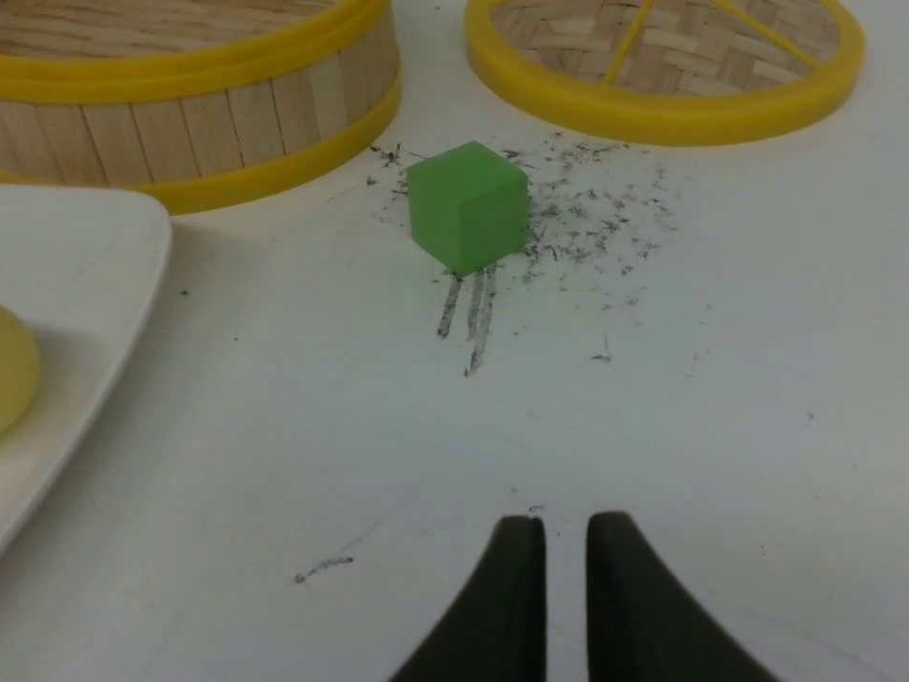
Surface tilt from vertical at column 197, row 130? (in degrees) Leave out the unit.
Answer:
3
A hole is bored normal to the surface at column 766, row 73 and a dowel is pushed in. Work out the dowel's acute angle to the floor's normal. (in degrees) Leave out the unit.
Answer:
13
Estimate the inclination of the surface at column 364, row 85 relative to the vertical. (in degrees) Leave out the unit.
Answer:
1
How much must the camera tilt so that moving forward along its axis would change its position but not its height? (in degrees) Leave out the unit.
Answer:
42
